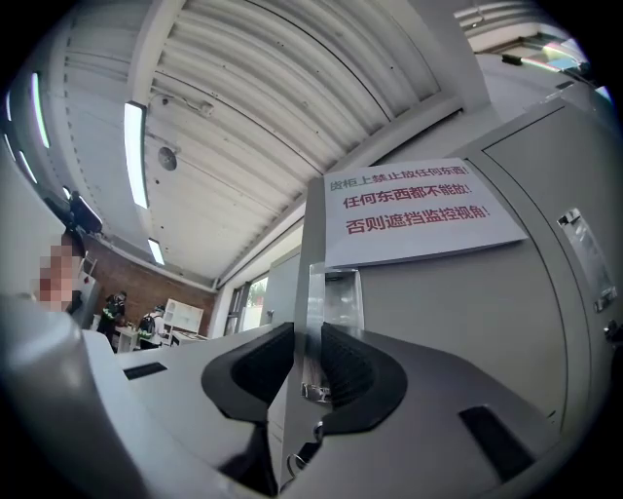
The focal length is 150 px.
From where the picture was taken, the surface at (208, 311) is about 3.70 meters away.
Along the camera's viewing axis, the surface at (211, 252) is 2.67 meters out.
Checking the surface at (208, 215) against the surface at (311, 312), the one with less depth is the surface at (311, 312).
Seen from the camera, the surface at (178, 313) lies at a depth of 3.08 meters.
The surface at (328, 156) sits 1.14 meters from the camera.
